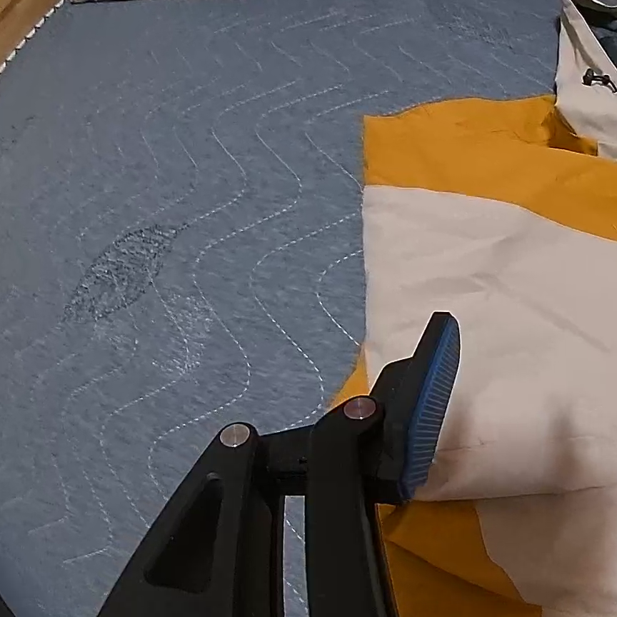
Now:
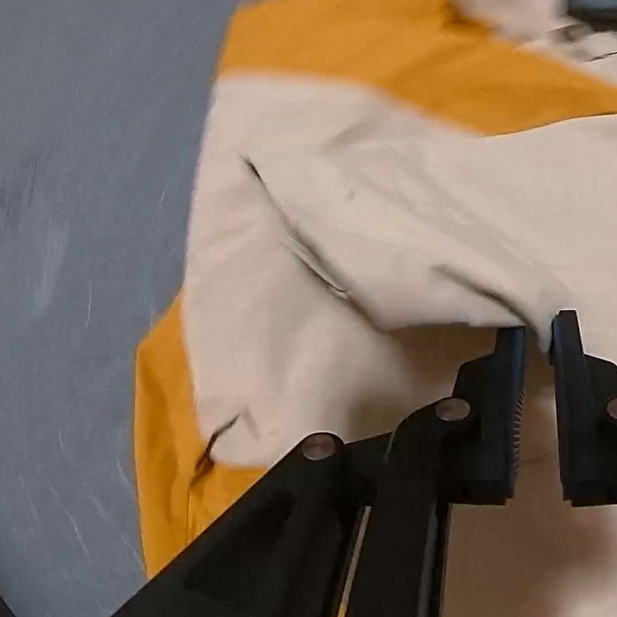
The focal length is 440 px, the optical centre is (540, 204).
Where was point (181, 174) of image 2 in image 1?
[332, 264]
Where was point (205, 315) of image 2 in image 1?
hidden
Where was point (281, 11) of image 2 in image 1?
[416, 127]
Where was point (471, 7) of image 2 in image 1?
[575, 128]
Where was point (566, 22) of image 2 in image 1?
out of view
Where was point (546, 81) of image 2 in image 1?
out of view
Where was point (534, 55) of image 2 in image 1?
out of view
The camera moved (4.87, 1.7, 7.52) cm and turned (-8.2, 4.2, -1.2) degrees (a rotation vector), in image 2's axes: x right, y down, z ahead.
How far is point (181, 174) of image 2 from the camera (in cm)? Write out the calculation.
Same point in image 1: (332, 264)
Lens distortion: too large to triangulate
Estimated depth ≈ 19.6 cm
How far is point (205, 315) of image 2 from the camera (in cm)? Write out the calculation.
Same point in image 1: hidden, so can't triangulate
Estimated depth ≈ 14.8 cm
